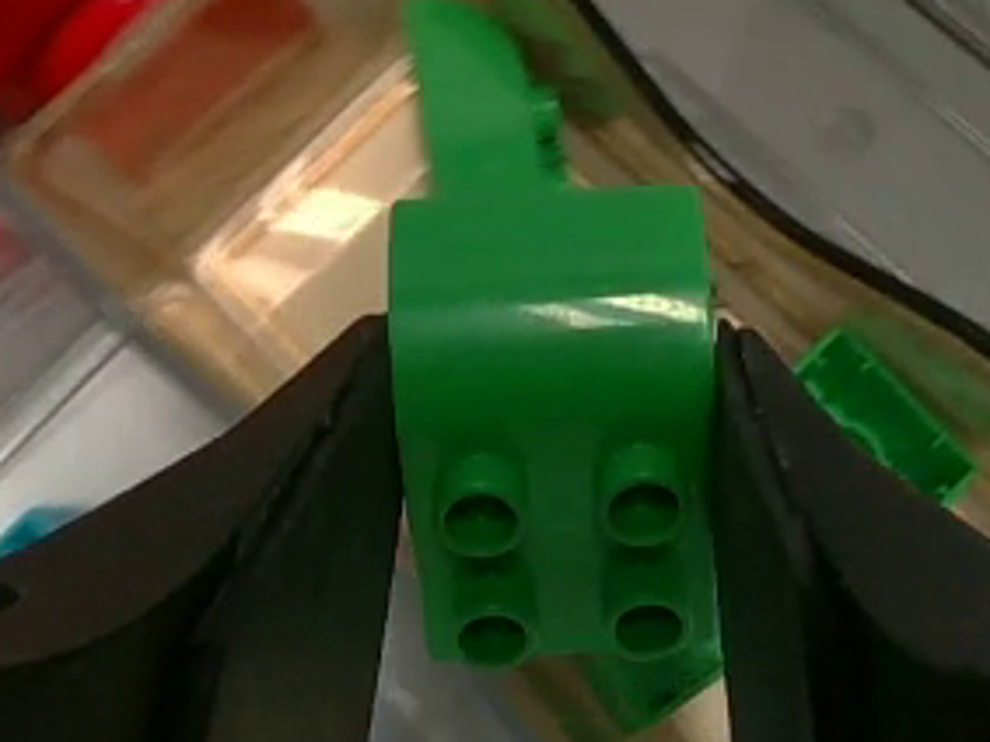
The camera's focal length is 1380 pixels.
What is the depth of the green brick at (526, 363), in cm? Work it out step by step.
Real size: about 3.1 cm
Edge pixels: (394, 366), (715, 360)
Size in pixels = sqrt((715 - 394)^2 + (366 - 360)^2) = 321 px
Depth = focal length * real size / size in pixels = 1380 * 3.1 / 321 = 13.3 cm
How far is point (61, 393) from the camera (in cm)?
25.4
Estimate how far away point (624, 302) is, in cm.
13.3
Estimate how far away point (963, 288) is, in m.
0.256
